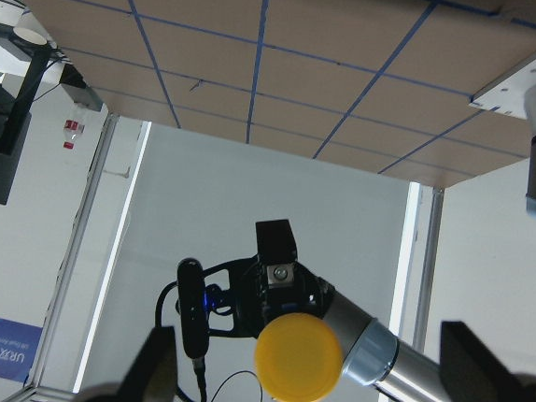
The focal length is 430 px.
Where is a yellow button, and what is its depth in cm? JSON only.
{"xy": [297, 350], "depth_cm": 30.5}
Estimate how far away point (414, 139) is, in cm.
115.4
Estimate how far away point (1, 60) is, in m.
1.350
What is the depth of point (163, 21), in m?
0.818
